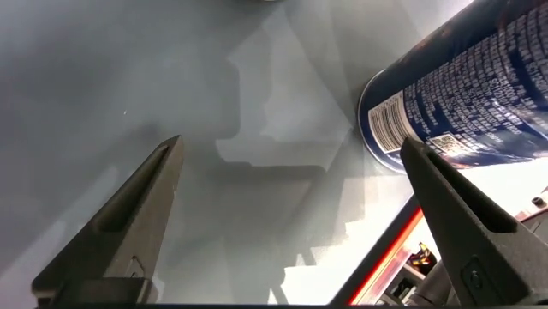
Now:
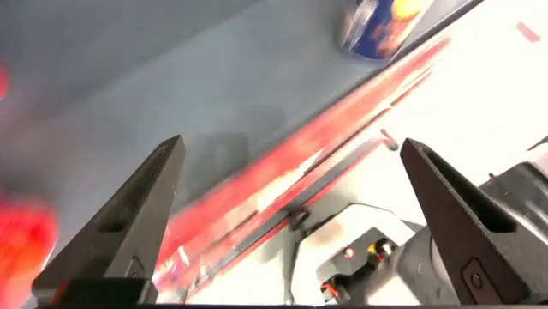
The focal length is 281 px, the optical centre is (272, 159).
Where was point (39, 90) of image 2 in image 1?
out of view
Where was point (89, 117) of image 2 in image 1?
out of view
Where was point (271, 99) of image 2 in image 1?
[267, 274]
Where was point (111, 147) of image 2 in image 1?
out of view
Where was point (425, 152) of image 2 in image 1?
on the gripper
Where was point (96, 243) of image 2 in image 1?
on the gripper
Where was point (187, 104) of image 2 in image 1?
out of view
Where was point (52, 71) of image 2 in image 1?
out of view
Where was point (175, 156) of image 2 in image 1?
on the gripper
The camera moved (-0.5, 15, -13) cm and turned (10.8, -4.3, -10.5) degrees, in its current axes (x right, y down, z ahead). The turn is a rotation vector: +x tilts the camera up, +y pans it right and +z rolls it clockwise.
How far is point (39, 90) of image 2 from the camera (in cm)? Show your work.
In image 1: out of view, so can't triangulate
Depth ≈ 26.8 cm
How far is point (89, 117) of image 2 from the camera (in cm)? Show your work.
In image 1: out of view, so can't triangulate
Depth ≈ 26.1 cm
